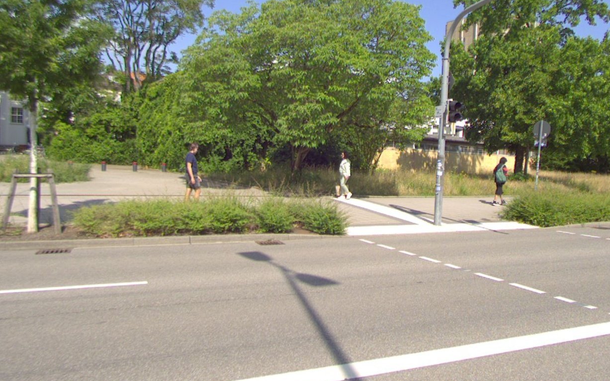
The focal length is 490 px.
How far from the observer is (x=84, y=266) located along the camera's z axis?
716cm

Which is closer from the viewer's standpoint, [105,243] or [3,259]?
[3,259]

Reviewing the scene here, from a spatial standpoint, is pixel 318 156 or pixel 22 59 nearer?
pixel 22 59

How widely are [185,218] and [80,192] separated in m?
7.54

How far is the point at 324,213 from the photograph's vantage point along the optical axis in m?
10.7

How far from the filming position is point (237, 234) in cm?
989

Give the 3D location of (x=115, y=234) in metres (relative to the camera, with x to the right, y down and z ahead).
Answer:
(-3.45, 0.77, 9.13)

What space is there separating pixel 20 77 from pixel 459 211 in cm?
1198

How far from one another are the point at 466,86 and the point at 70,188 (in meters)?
21.6

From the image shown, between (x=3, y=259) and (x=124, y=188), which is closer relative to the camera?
(x=3, y=259)

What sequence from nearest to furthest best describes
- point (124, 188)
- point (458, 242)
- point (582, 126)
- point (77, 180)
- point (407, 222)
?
point (458, 242) → point (407, 222) → point (124, 188) → point (77, 180) → point (582, 126)

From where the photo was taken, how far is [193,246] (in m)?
8.97

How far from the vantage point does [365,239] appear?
1039 centimetres

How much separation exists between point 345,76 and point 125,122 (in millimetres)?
28209

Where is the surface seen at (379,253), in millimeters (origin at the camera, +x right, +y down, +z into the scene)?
(1307, 1058, 8594)

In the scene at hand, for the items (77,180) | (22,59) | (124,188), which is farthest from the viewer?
(77,180)

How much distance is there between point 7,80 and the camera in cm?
863

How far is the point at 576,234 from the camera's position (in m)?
11.9

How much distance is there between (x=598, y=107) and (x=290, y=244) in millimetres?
20497

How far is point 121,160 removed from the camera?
3929cm

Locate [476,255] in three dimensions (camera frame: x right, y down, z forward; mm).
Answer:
(3060, 1107, 8743)

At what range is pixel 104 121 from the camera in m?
38.8

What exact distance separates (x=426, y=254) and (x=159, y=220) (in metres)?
5.13
